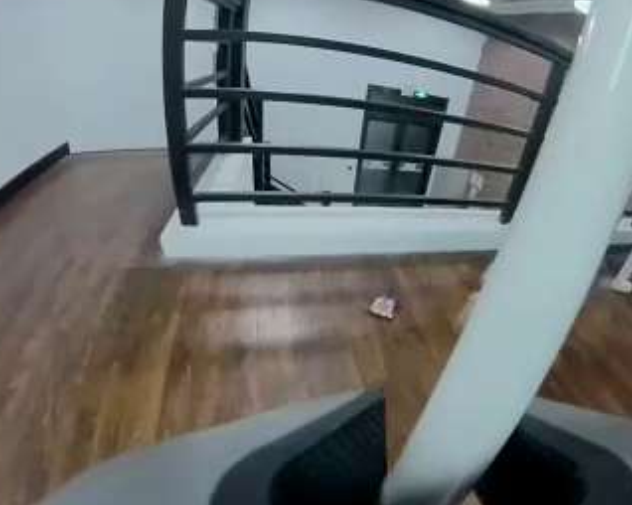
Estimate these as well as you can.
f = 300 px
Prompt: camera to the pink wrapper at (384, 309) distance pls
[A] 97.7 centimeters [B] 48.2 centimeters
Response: A

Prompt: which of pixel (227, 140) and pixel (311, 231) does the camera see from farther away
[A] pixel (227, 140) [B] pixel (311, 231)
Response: A

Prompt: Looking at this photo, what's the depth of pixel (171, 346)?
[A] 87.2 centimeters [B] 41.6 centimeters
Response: A

